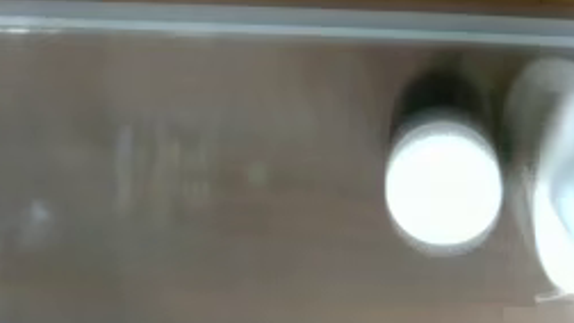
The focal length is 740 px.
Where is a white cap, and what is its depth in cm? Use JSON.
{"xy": [443, 174], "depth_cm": 18.7}
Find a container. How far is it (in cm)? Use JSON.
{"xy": [33, 230], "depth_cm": 32.2}
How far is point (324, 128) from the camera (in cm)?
30.5
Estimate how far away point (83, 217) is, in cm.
31.9
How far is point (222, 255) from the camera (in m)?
0.320
